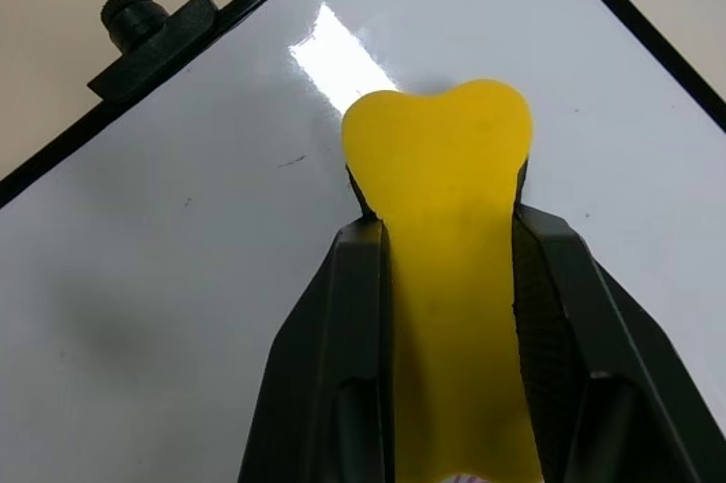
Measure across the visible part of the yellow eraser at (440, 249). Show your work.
Actual size ≈ 6.6 cm
Edges: (436, 94), (448, 479)
Apparent size = √((448 - 436)² + (479 - 94)²) = 385 px
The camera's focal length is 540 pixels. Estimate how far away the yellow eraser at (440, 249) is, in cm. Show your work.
Distance from the camera = focal length · actual size / apparent size = 540 · 6.6 / 385 = 9.3 cm
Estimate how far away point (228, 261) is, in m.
0.106
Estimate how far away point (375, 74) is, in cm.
11.3
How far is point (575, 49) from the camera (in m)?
0.115
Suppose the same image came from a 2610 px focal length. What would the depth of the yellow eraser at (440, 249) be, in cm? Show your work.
Distance from the camera = focal length · actual size / apparent size = 2610 · 6.6 / 385 = 44.7 cm
